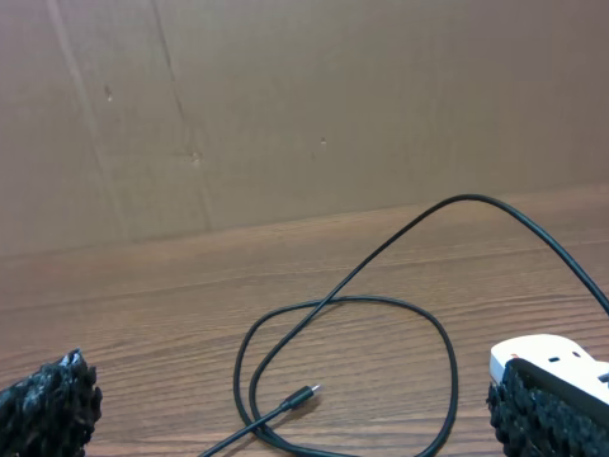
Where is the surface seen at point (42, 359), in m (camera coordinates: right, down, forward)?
(-0.270, 0.135, 0.420)

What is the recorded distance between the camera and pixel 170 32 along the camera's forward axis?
0.543m

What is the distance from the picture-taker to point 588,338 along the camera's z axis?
0.338 m

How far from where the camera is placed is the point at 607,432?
0.063 m

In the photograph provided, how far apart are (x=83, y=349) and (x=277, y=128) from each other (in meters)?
0.368

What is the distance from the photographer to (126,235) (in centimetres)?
66.6

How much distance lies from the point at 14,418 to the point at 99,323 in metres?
0.448

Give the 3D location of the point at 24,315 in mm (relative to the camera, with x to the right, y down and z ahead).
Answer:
(-347, 108, 505)

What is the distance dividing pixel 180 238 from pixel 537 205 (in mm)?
527

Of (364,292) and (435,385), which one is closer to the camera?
(435,385)

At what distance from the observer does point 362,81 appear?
1.829 ft

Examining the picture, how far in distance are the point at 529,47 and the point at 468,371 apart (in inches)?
17.16

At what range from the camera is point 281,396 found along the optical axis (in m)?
0.331

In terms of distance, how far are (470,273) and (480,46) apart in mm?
304

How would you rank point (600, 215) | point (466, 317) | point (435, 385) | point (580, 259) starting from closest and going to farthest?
point (435, 385) → point (466, 317) → point (580, 259) → point (600, 215)

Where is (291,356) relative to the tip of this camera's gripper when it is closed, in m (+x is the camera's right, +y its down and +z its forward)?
(-0.011, 0.080, 0.275)

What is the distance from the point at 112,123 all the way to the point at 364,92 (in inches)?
14.40

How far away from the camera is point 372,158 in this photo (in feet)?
1.964

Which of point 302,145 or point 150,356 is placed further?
point 302,145

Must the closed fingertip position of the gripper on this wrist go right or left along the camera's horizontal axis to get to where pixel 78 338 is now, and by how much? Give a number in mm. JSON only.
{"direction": "left", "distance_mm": 246}

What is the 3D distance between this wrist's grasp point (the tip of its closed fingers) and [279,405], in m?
0.252

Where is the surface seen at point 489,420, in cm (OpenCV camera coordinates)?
(12.7, 13.2, 28.3)

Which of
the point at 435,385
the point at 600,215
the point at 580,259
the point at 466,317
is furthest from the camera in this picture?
the point at 600,215

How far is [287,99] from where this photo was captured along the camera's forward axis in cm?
57.1

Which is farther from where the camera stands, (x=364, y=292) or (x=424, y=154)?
(x=424, y=154)

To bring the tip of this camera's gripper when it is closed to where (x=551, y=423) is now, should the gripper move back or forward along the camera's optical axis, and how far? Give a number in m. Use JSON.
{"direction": "back", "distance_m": 0.018}

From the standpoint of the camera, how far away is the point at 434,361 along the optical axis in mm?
341
